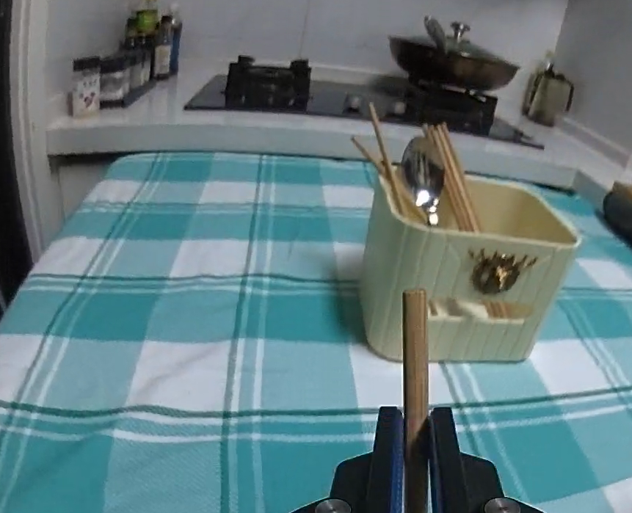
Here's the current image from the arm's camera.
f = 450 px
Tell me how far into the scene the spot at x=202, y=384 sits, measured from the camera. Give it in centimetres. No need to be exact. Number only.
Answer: 33
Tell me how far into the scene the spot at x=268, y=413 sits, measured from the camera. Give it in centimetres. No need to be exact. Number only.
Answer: 31
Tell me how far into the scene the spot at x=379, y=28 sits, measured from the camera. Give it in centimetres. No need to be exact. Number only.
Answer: 119
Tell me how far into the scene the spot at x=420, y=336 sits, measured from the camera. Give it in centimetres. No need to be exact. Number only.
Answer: 13
